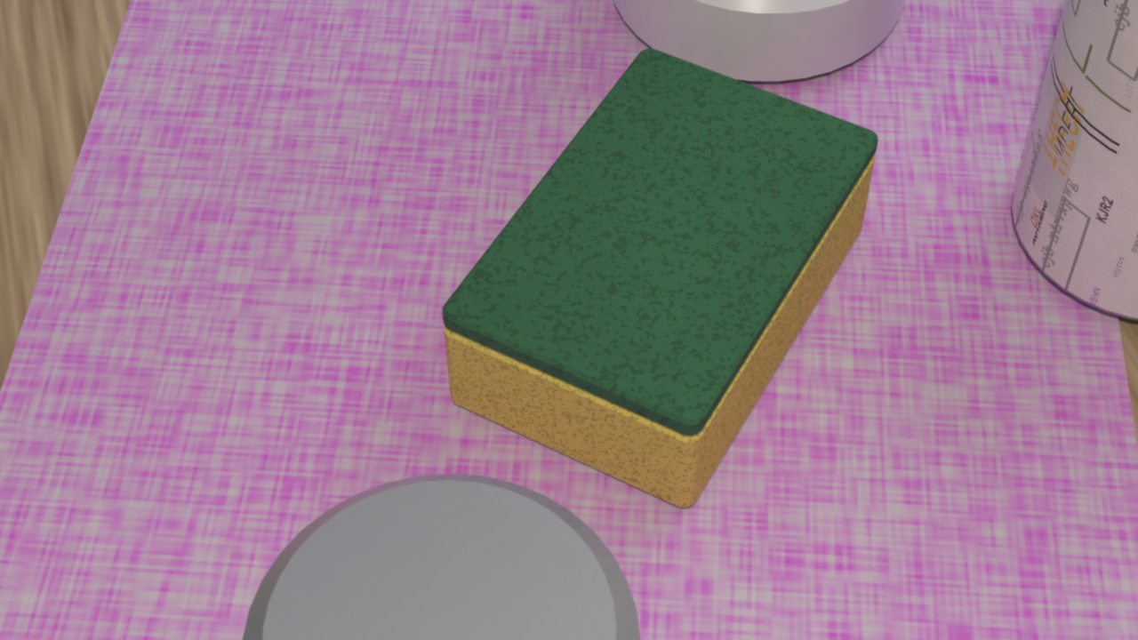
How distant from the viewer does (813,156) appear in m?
0.47

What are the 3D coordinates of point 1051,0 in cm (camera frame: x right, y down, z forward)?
(15.3, -10.1, 57.0)

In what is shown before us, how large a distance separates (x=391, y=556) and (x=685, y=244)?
17.5 cm

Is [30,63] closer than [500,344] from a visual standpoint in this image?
No

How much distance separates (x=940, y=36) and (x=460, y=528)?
12.32 inches

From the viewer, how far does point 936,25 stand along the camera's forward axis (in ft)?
1.85

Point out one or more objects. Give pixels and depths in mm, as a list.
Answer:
- sponge (659, 274): 450 mm

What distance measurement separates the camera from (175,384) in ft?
1.57

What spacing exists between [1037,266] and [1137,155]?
0.198 feet

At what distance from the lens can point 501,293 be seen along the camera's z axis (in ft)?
1.46

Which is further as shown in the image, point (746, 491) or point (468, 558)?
point (746, 491)

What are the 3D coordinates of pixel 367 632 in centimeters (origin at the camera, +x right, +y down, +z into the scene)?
(-3.3, 5.1, 29.4)

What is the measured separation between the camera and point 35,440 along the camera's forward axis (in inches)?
18.37

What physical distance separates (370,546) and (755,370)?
0.563 feet

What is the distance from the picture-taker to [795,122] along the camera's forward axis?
483 millimetres

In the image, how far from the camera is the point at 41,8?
22.56 inches

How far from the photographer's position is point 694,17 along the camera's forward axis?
530mm

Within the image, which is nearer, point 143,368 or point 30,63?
point 143,368
